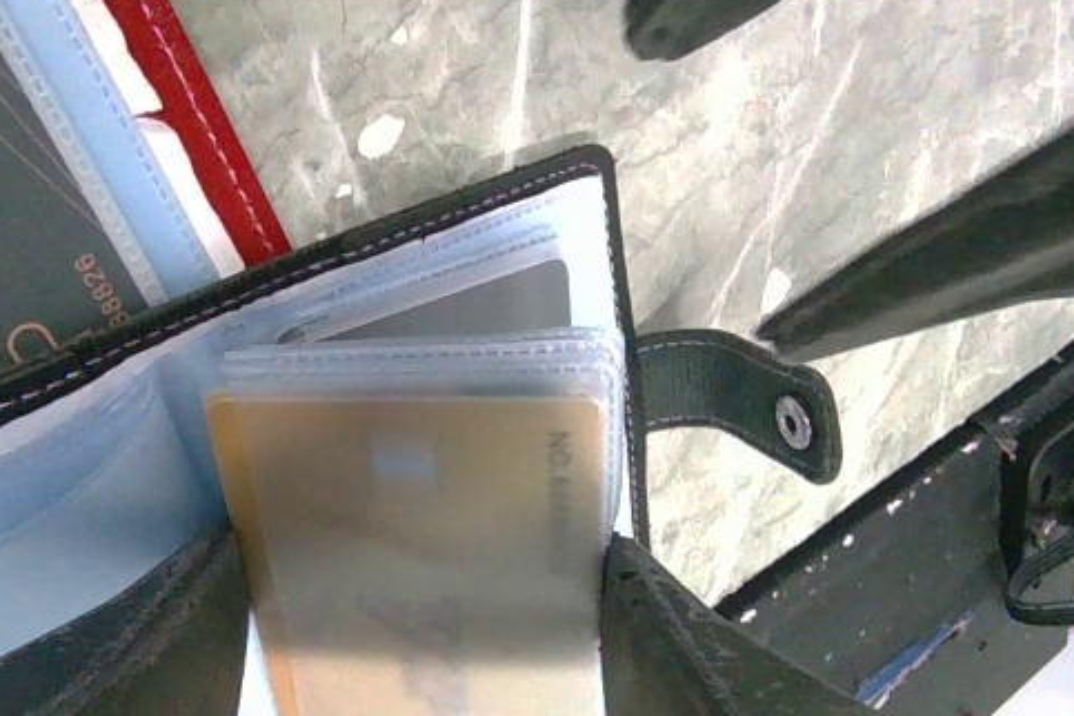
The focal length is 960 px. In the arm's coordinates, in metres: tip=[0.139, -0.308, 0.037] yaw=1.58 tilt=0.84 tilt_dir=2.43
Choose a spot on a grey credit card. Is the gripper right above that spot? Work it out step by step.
Grey credit card: pixel (516, 303)
Spot straight below the gripper: (431, 549)
Gap right in the image ≈ 0.024 m
Gap up in the image ≈ 0.035 m
Image right, in the arm's axes = (cos(yaw), sin(yaw)) = (cos(1.58), sin(1.58)) = (-0.009, 1.000)
Image up, in the arm's axes = (-sin(yaw), cos(yaw)) = (-1.000, -0.009)
Move = gap right × image right + gap up × image up = 0.024 × (-0.009, 1.000) + 0.035 × (-1.000, -0.009) = (-0.035, 0.024) m
New position = tip + move = (0.139, -0.308) + (-0.035, 0.024) = (0.104, -0.284) m
Distance to move = √((-0.035)² + 0.024²) = 0.042 m
Lined up (within 0.02 m)? 0.042 ≥ 0.02, so no
